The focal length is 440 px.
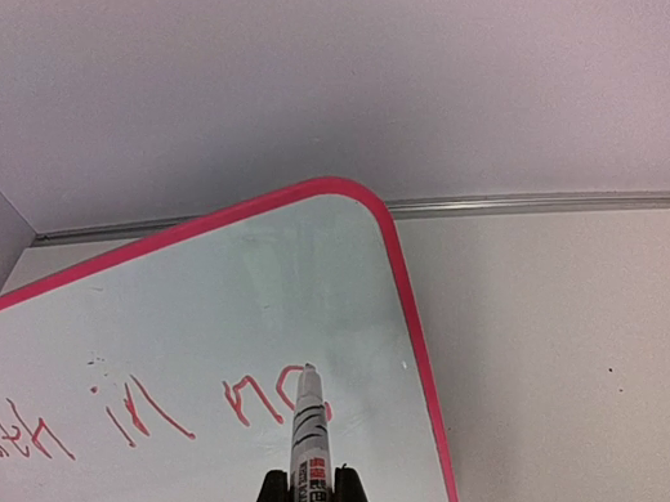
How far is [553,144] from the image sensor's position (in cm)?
45.8

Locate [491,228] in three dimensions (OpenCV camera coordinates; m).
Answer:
(0.177, -0.026, 0.481)

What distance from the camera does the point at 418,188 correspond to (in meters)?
0.542

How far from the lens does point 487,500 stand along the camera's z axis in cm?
30.3

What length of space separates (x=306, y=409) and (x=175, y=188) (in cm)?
53.8

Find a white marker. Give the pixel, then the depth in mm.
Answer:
[312, 460], 95 mm

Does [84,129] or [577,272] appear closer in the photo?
[577,272]

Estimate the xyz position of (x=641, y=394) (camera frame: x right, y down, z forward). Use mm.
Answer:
(274, 125, 318)

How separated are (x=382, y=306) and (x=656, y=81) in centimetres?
42.4

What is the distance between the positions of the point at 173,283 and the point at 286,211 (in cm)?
5.6

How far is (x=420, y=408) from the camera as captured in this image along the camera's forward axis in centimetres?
20.9

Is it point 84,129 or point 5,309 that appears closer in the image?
point 5,309

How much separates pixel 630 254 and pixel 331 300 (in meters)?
0.397

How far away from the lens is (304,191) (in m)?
0.162

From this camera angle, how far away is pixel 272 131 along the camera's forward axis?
50.5 centimetres

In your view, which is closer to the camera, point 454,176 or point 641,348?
point 641,348

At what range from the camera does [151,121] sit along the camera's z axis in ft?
1.677

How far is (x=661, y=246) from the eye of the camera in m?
0.405
